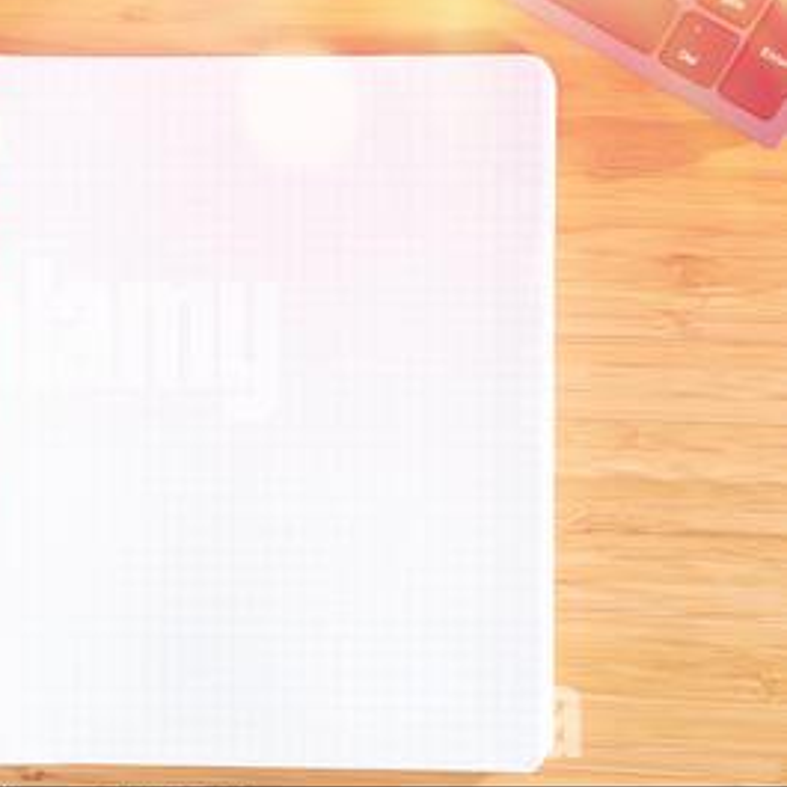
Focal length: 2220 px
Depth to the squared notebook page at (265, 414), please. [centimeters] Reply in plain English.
The squared notebook page at (265, 414) appears at a camera distance of 63.2 cm.
